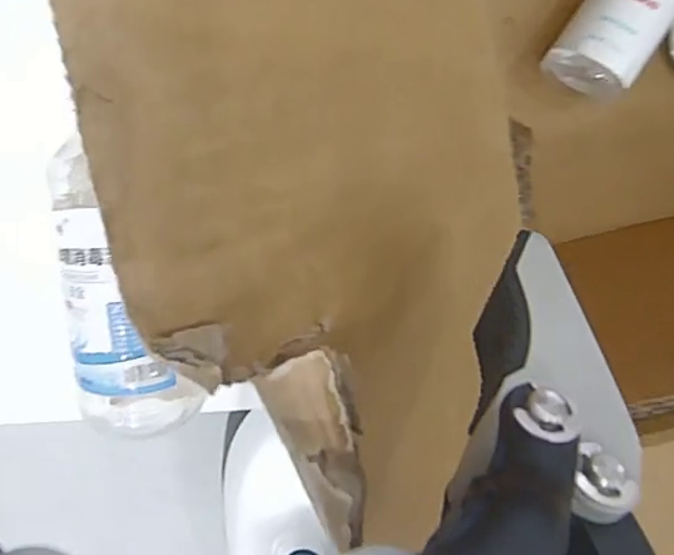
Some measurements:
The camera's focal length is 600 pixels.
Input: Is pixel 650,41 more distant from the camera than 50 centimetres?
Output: No
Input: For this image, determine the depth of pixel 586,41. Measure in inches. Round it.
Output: 12 inches
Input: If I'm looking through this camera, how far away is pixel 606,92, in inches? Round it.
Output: 12 inches
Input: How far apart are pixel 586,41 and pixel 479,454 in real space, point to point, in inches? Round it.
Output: 10 inches
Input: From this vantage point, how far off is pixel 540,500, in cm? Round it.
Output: 8 centimetres
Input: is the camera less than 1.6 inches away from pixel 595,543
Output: No
